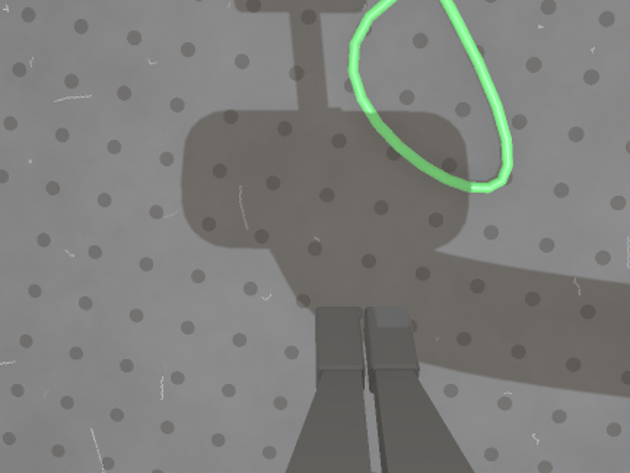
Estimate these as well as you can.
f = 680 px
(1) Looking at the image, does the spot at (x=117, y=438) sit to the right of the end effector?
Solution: no
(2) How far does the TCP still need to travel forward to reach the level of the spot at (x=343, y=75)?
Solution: 26 centimeters
